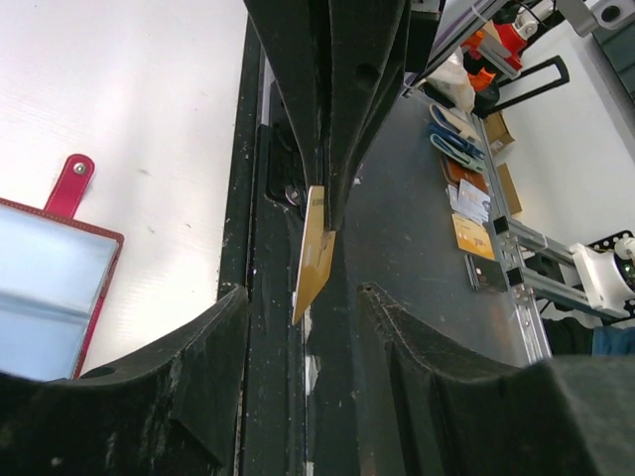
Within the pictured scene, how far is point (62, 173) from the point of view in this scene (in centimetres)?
32.7

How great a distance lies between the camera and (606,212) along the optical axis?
1.911 m

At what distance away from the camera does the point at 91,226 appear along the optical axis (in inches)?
12.66

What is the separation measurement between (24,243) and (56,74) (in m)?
0.182

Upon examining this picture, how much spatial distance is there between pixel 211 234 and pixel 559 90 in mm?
2520

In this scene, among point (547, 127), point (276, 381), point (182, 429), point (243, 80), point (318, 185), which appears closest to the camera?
point (182, 429)

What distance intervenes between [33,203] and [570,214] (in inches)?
91.96

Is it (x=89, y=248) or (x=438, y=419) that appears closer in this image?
(x=438, y=419)

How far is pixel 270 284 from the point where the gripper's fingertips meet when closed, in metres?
0.265

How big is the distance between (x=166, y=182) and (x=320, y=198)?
0.888 feet

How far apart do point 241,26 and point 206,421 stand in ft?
1.947

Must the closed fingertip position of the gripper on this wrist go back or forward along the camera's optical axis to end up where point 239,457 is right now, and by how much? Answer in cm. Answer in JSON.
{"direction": "forward", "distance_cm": 17.2}

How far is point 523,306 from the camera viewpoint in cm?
69.4

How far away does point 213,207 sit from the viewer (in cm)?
40.5

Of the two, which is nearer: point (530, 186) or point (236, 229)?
point (236, 229)

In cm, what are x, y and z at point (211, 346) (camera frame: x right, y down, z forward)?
(-2.7, 2.6, 9.6)

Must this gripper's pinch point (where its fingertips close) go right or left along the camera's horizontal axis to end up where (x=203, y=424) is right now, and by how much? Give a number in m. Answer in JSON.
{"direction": "left", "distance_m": 0.021}

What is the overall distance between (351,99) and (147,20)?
44.4 cm

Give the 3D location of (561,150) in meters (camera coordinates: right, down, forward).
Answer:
(1.347, -0.518, 2.150)

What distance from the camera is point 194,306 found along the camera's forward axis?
35.0 centimetres

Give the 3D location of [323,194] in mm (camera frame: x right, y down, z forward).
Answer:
(2, -21, 169)

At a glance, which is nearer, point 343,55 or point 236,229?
point 343,55

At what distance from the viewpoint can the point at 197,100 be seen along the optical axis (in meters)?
0.452

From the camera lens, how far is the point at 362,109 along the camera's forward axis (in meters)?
0.137

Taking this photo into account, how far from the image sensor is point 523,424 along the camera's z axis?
0.116ft

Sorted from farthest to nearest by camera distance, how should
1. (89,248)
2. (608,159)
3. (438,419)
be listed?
(608,159) > (89,248) > (438,419)

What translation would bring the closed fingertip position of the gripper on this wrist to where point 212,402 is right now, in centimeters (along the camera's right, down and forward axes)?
(-2.1, 2.2, -5.2)
